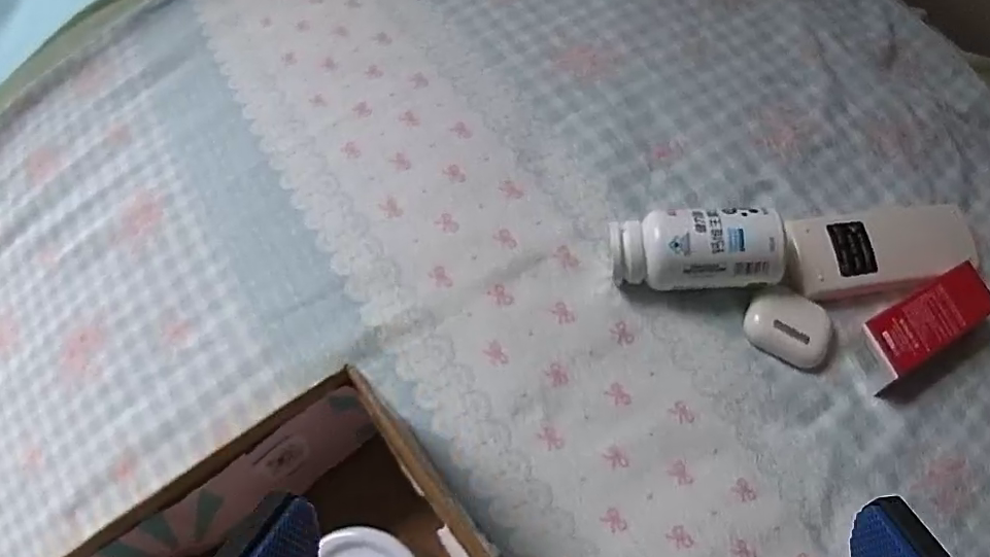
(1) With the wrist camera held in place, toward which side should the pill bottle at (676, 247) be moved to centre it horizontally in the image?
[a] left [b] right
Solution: [a] left
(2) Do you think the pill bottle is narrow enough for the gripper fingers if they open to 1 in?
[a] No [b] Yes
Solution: [a] No
